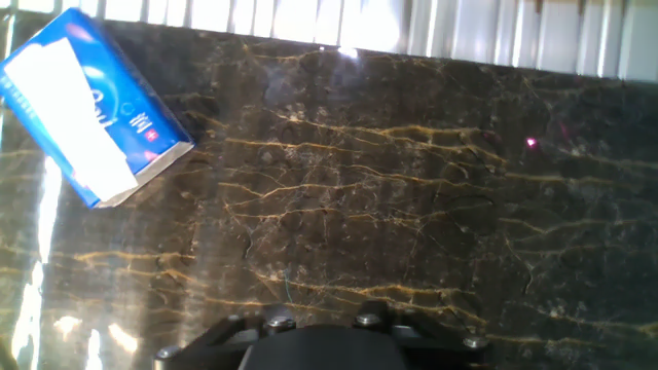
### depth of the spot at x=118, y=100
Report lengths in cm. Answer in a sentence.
Relative to the camera, the spot at x=118, y=100 sits at a depth of 37.6 centimeters.

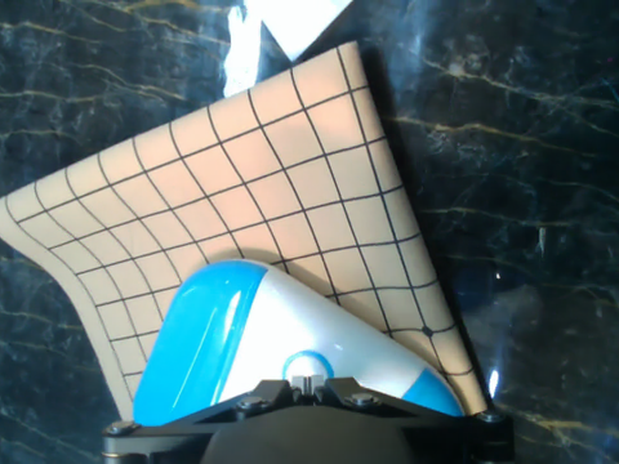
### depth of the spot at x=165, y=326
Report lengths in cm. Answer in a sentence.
Relative to the camera, the spot at x=165, y=326 sits at a depth of 31.9 centimeters.

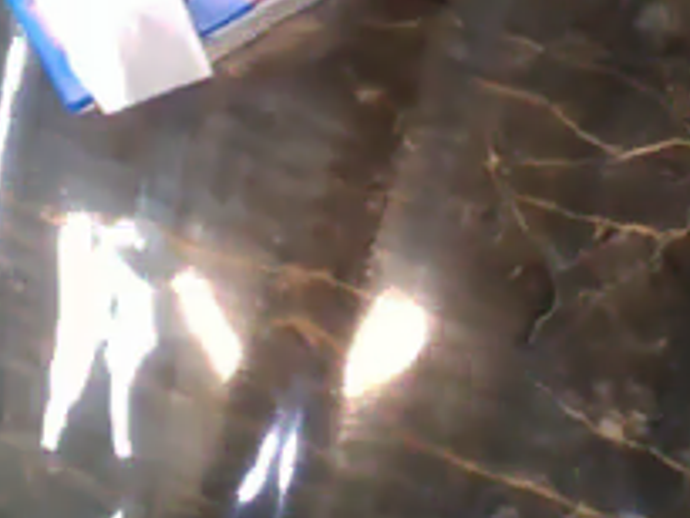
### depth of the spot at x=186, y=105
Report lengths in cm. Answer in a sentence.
Relative to the camera, the spot at x=186, y=105 sits at a depth of 43.4 centimeters.

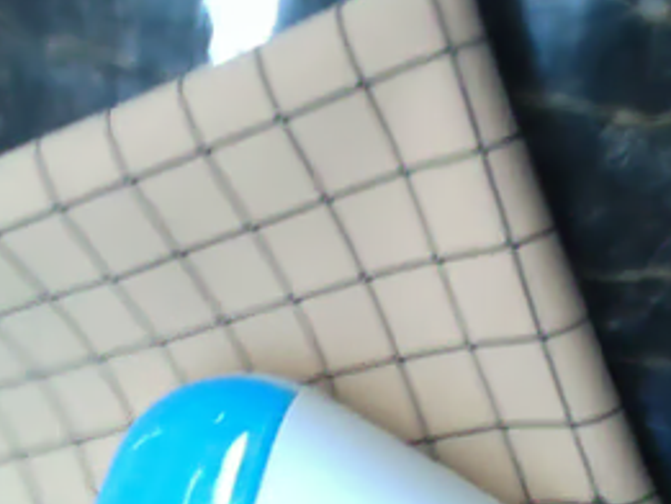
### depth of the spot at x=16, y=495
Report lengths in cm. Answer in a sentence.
Relative to the camera, the spot at x=16, y=495 sits at a depth of 37.7 centimeters.

